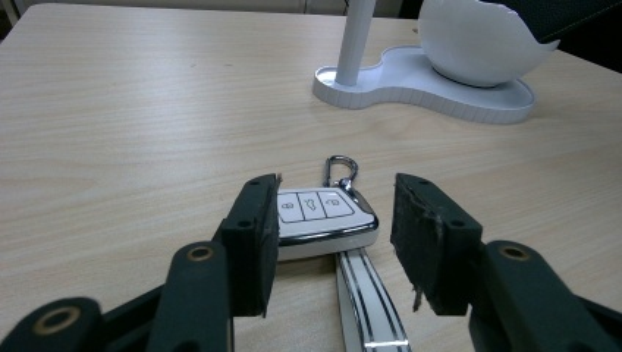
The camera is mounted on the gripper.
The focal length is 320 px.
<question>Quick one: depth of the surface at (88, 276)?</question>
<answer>Close to 131 millimeters.</answer>
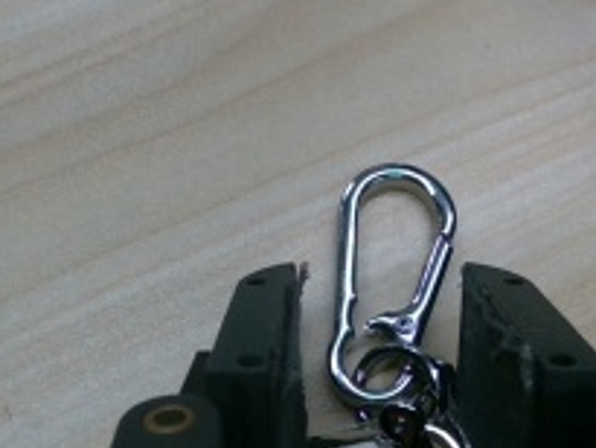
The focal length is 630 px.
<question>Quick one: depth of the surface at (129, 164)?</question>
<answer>Close to 127 millimeters.</answer>
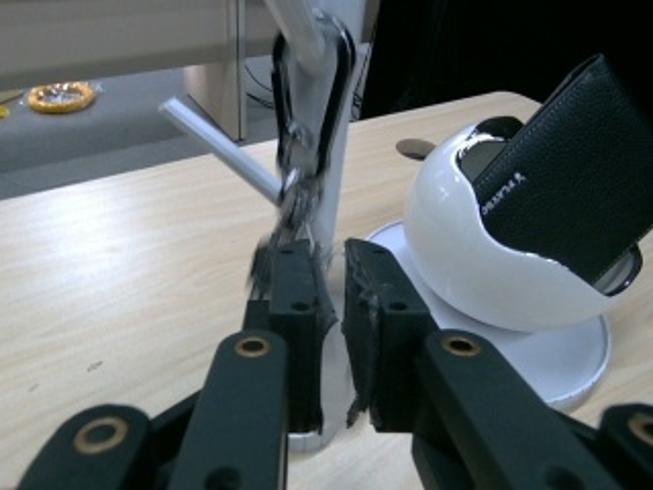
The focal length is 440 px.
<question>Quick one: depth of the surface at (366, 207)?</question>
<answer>Close to 392 millimeters.</answer>
